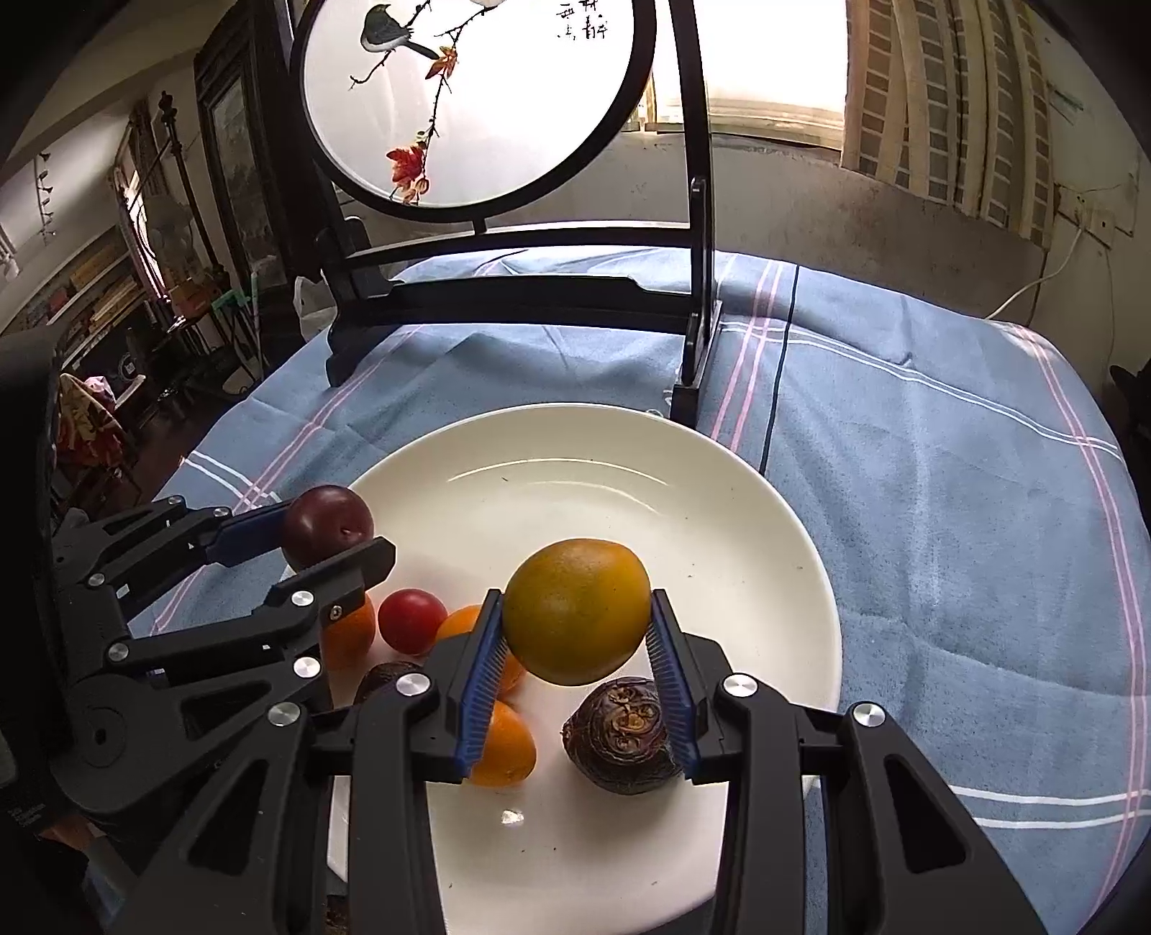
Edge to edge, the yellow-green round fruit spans 36 millimeters.
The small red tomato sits 172 millimeters from the camera.
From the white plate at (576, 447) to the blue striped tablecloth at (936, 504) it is 220 millimeters.
